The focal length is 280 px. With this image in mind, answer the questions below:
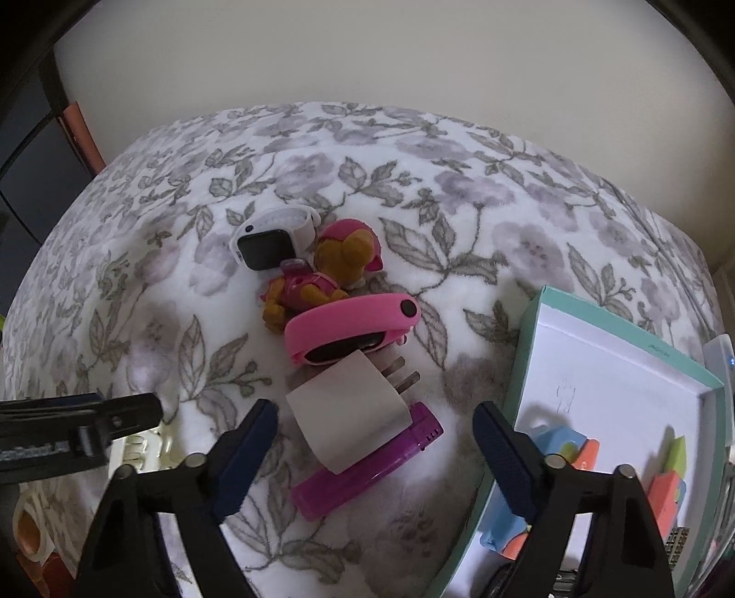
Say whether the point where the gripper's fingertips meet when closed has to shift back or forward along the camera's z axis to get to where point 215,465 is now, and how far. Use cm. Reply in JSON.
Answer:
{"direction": "back", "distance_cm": 6.5}

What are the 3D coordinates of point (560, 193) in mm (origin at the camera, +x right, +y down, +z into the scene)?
(185, -129, 213)

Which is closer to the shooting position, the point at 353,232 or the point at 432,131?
the point at 353,232

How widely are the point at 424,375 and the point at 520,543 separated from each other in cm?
10.0

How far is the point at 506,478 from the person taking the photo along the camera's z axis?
75 mm

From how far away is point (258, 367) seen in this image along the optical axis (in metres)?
0.15

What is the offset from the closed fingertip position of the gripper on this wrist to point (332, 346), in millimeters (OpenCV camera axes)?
(-20, -26, 6)

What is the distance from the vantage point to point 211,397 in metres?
0.14

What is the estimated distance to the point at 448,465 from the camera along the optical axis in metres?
0.12

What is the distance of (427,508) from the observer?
11.4 cm

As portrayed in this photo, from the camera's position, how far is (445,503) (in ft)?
0.38

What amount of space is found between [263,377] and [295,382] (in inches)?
0.76

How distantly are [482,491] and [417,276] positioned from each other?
0.415 feet

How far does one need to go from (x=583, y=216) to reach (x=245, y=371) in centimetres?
30.4

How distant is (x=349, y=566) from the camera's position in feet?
0.33

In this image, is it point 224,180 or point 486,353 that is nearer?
point 486,353

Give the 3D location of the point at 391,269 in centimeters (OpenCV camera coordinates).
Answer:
(1.2, -3.4, 17.5)

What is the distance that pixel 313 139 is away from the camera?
0.865ft

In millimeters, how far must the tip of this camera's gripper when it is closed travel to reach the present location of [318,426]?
34

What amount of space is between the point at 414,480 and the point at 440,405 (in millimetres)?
40

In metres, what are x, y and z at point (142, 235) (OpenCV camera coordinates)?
(-0.245, -0.094, 0.216)

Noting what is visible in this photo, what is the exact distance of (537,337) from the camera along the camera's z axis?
148 millimetres

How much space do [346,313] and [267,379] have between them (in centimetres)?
7.0

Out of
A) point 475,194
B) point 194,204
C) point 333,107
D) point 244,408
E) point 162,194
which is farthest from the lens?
point 333,107

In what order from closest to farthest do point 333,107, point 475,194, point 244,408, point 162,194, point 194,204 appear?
point 244,408 → point 475,194 → point 194,204 → point 162,194 → point 333,107

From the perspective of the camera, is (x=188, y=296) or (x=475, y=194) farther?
(x=475, y=194)

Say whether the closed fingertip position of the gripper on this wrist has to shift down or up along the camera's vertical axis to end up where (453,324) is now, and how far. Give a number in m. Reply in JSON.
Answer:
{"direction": "up", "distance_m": 0.036}
